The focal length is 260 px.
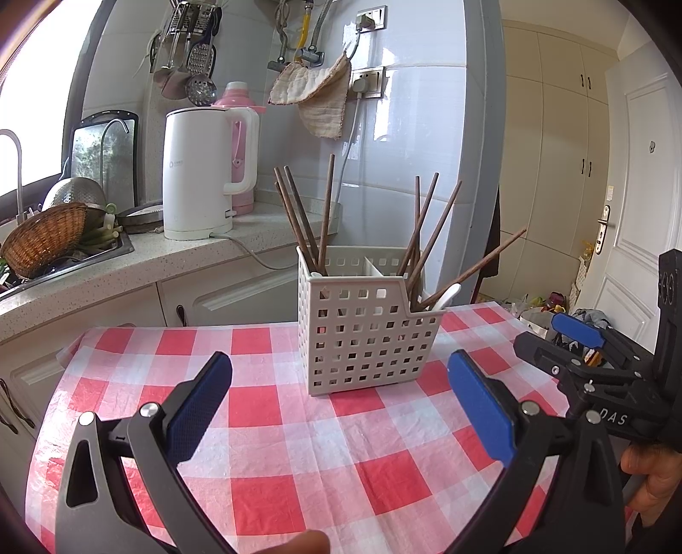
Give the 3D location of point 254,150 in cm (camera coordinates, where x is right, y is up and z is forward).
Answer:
(-15.6, 23.9, 42.4)

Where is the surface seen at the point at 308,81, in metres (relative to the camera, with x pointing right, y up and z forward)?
(-0.073, 0.469, 0.486)

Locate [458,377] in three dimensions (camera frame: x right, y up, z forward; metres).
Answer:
(0.051, -0.042, 0.100)

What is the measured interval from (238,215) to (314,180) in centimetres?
22.8

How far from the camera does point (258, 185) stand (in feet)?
2.80

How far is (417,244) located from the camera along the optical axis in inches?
11.89

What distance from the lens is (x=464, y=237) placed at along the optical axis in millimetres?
632

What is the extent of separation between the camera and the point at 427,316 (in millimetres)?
256

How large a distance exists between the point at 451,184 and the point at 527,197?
1826 millimetres

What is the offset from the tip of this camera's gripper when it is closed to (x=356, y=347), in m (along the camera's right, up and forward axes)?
(0.017, -0.030, 0.120)

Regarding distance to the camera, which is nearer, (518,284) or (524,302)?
(524,302)

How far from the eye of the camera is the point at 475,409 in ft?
0.27

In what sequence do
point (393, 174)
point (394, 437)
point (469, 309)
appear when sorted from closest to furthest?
point (394, 437), point (469, 309), point (393, 174)

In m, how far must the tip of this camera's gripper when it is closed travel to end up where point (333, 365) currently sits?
0.13

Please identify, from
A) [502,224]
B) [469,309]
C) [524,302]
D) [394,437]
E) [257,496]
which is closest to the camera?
[257,496]

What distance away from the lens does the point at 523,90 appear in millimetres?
1332

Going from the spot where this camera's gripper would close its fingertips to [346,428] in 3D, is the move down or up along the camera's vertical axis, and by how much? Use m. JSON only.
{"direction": "down", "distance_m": 0.114}

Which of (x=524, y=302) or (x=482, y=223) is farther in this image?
(x=524, y=302)

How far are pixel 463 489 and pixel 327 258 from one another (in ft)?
0.91

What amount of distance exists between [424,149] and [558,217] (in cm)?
191.3

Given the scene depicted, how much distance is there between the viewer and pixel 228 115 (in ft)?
1.24

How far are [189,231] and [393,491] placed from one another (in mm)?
491

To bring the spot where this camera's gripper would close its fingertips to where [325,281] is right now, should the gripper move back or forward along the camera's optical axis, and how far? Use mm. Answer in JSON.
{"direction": "forward", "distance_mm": 77}

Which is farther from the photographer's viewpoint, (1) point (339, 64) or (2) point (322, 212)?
(2) point (322, 212)

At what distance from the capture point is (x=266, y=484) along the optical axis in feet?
0.55

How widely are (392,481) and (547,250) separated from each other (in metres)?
2.27

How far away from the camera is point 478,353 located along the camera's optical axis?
36.0 cm
